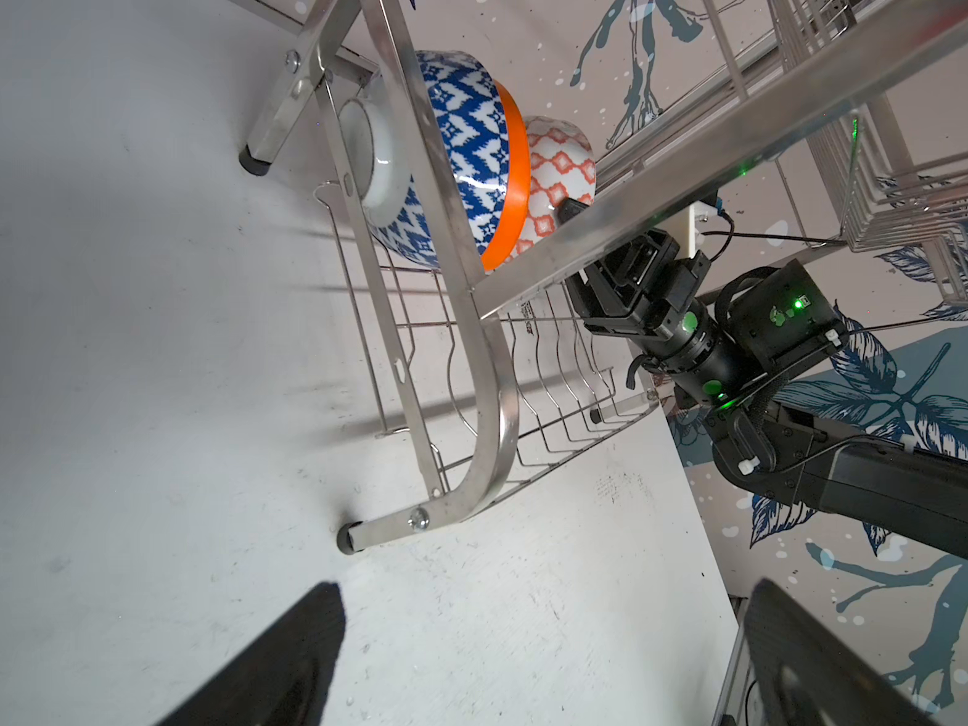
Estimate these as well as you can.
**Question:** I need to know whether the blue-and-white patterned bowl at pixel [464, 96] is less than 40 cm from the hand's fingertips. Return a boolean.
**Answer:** True

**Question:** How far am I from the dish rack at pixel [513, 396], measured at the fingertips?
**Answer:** Approx. 3.1 in.

